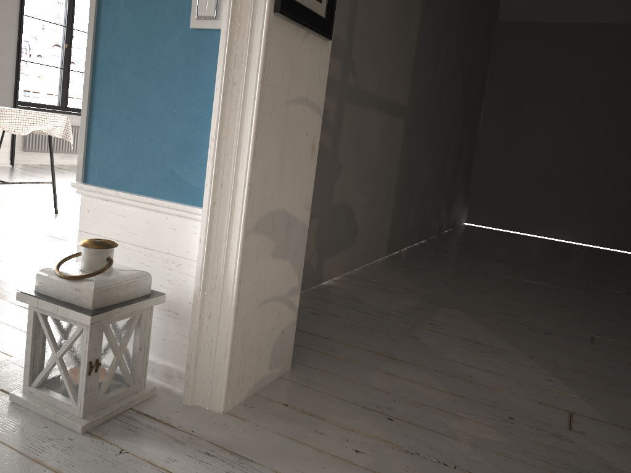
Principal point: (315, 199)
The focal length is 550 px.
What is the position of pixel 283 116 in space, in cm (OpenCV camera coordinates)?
(-10, -25, 166)

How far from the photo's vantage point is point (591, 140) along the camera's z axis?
653 cm

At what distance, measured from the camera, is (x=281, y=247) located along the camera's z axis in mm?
1787

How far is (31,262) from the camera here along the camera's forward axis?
2.92 meters

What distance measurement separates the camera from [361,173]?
3535 mm

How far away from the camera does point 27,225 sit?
3.80 m

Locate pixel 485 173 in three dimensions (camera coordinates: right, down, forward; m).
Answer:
(2.21, -0.34, 7.08)

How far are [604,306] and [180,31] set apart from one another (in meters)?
3.23

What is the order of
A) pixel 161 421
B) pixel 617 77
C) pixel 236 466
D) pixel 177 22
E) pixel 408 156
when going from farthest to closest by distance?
pixel 617 77, pixel 408 156, pixel 177 22, pixel 161 421, pixel 236 466

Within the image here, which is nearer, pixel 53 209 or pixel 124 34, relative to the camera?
pixel 124 34

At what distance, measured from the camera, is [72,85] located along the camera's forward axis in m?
43.8

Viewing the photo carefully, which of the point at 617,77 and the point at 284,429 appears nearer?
the point at 284,429

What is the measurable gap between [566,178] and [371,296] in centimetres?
457

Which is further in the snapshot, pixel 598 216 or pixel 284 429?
pixel 598 216

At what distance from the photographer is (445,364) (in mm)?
2228

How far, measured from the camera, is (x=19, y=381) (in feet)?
5.44

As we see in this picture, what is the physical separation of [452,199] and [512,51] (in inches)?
86.1

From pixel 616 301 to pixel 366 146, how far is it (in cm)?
205

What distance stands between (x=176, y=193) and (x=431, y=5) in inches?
130

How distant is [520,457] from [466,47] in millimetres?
4731

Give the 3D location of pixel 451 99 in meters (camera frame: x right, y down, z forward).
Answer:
(1.36, -0.99, 5.42)

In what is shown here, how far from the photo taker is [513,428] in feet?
5.77

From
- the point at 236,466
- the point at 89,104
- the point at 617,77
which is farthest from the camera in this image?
the point at 617,77
